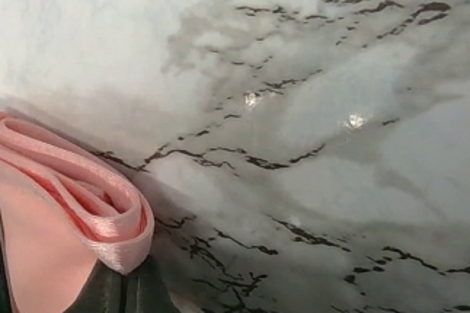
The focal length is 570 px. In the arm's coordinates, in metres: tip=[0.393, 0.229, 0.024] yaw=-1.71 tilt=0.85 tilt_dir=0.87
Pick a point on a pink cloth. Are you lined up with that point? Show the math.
Pink cloth: pixel (73, 213)
Going straight down, the gripper lands at: (148, 259)
Error right in the picture: about -0.010 m
Error up in the picture: about 0.016 m
Picture right, in the arm's axes = (cos(yaw), sin(yaw)) = (cos(-1.71), sin(-1.71)) = (-0.139, -0.990)
Picture up, in the arm's axes = (-sin(yaw), cos(yaw)) = (0.990, -0.139)
Move = error right * picture right + error up * picture up = -0.010 * (-0.139, -0.990) + 0.016 * (0.990, -0.139) = (0.017, 0.008) m
Goal = tip + move = (0.393, 0.229) + (0.017, 0.008) = (0.410, 0.237) m
Distance to move = sqrt(0.017^2 + 0.008^2) = 0.019 m
Lined up (within 0.02 m)? 0.019 < 0.02, so yes
